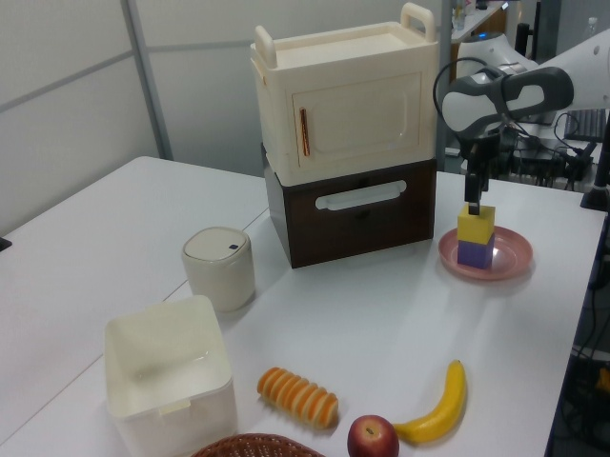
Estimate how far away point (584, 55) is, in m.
0.762
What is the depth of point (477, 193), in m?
1.121
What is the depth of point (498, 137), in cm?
110.9
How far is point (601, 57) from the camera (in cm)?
74.1
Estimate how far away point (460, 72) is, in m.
1.042
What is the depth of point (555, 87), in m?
0.786
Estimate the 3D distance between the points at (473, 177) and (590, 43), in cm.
38.1
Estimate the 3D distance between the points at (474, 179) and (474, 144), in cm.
6.7
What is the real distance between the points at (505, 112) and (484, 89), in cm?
5.2
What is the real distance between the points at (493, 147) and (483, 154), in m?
0.022
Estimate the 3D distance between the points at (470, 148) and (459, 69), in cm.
15.3
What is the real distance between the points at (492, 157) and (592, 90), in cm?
35.7
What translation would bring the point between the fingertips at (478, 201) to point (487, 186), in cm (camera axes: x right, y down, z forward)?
2.4, -3.3, 2.0
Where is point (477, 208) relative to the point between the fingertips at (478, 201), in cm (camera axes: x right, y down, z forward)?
-1.6, 1.6, -4.8
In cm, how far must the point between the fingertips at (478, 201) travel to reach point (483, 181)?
8.0
